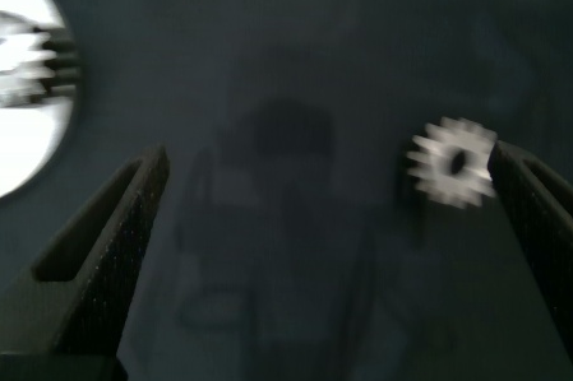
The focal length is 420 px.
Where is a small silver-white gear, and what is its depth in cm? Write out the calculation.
Location: (456, 187)
Edges: (449, 202), (452, 120)
Span in the image = √((452 - 449)² + (202 - 120)²) = 82 px
Real span ≈ 4.3 cm
Distance = focal length × real span / span in the image = 420 × 4.3 / 82 = 22.0 cm
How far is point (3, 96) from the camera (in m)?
0.18
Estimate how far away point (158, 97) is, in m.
0.21
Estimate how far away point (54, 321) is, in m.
0.07
